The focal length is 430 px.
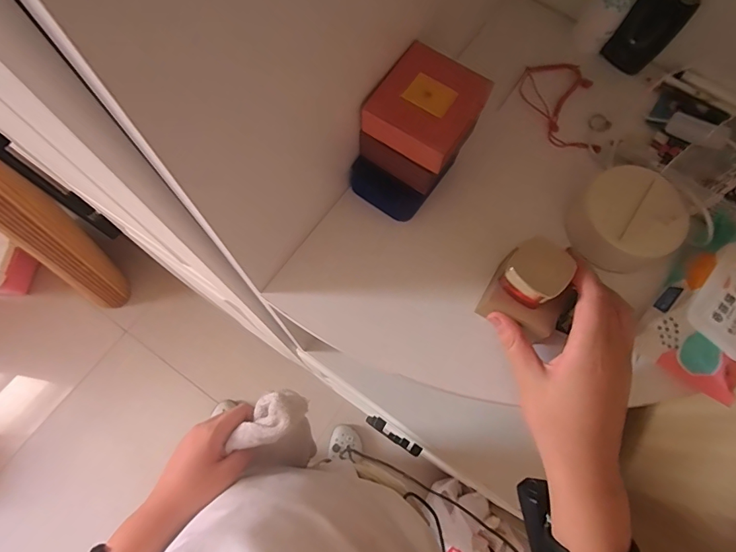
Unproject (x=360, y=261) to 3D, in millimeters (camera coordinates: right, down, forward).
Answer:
(-8, -14, 431)

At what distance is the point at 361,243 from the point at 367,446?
1145mm

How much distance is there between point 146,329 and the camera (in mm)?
1522

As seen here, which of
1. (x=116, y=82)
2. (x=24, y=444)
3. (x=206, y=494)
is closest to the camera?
(x=116, y=82)

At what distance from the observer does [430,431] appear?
2.692ft

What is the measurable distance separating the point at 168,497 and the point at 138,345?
124.4 cm

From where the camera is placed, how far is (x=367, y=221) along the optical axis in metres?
0.432

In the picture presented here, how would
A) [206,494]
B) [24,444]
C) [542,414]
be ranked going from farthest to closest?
1. [24,444]
2. [206,494]
3. [542,414]

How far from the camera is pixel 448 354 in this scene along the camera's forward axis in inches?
15.97

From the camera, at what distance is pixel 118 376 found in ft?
4.970

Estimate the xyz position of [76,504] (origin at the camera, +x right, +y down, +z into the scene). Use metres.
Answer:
(-0.969, 0.762, 1.426)

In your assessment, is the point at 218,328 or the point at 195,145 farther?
the point at 218,328

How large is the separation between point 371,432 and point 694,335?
1.180m

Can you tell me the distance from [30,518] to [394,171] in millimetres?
1741

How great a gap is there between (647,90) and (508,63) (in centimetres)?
15.9

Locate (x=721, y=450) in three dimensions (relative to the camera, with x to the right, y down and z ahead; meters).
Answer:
(0.496, 0.245, 0.601)

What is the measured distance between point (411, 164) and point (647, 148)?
27.4 centimetres

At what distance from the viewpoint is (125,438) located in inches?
59.46

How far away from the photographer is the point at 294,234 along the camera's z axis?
41.6 cm

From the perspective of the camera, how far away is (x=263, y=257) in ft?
1.330

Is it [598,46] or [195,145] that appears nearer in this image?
[195,145]

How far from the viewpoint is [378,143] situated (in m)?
0.366

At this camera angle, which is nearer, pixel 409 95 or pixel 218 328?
pixel 409 95
